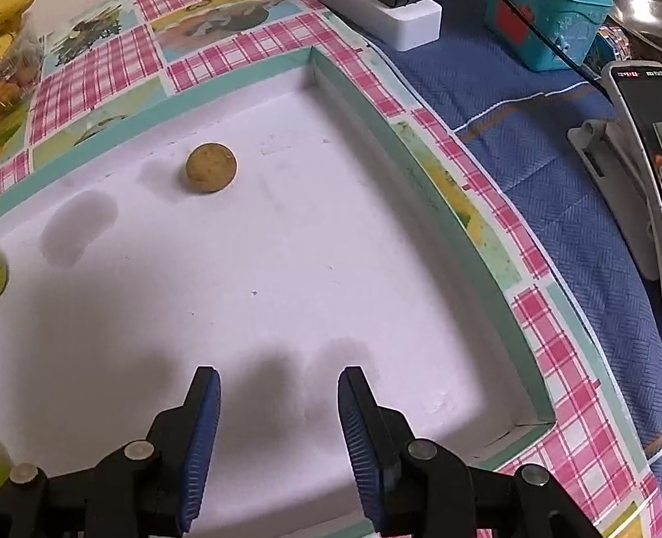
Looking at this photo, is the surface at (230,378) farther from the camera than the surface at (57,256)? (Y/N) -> N.
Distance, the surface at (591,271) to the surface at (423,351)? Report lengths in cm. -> I get 10.7 centimetres.
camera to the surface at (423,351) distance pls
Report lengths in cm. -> Depth: 16.2 centimetres.
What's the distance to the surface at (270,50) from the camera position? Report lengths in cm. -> The camera is 23.9 centimetres from the surface at (270,50).
